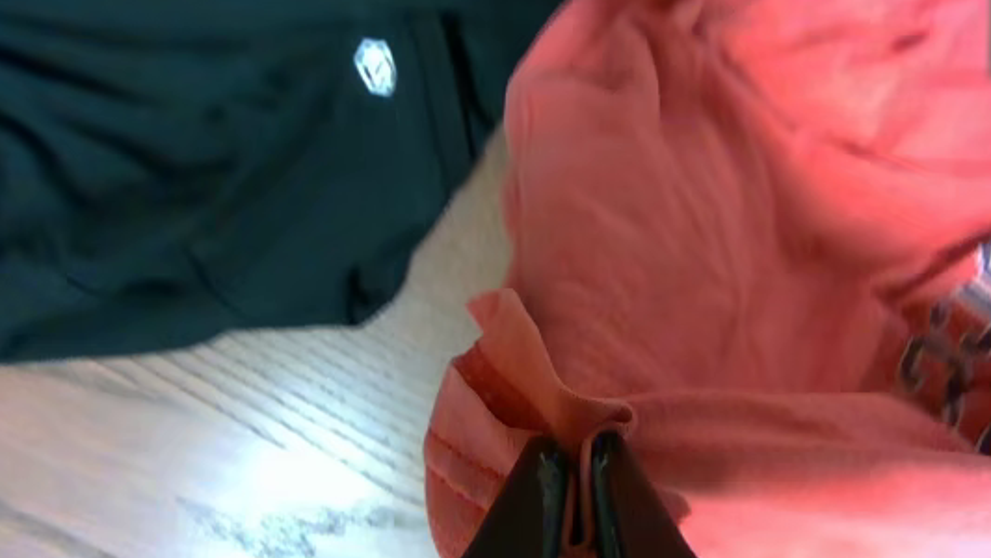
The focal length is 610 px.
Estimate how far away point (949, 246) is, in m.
0.292
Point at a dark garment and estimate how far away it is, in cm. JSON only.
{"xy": [214, 192], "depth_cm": 24.1}
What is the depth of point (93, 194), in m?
0.245
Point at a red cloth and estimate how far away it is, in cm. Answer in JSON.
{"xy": [826, 270], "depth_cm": 29.4}
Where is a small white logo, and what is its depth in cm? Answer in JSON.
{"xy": [372, 56], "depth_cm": 24.7}
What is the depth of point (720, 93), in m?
0.289
